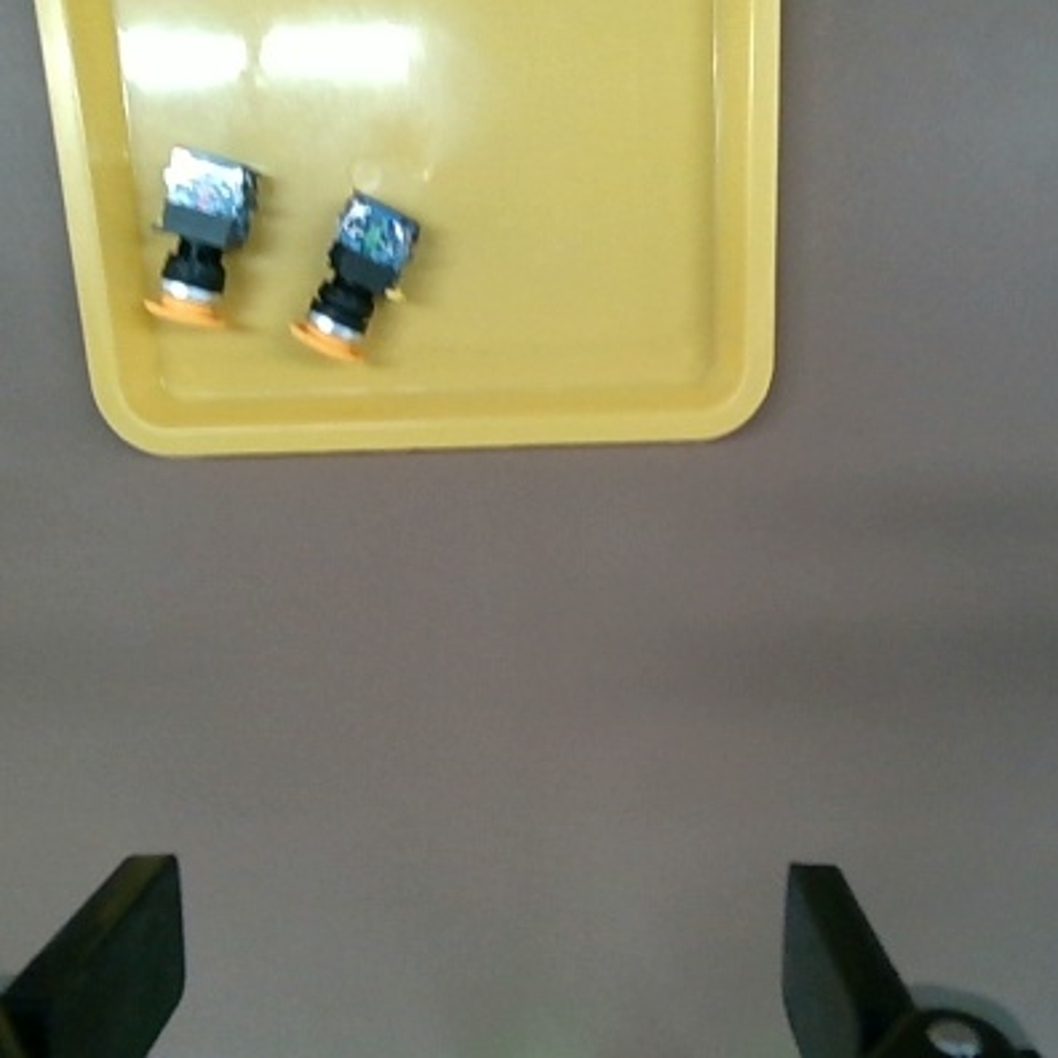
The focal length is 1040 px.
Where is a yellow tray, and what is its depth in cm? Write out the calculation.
Position in the image: (557, 185)
Edge pixels: (60, 160), (776, 160)
Apparent span = 776 - 60 = 716 px
True span ≈ 33.5 cm
Distance = focal length · true span / apparent span = 1040 · 33.5 / 716 = 48.7 cm
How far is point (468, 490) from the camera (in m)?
0.54
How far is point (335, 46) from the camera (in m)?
0.49
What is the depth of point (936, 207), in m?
0.51
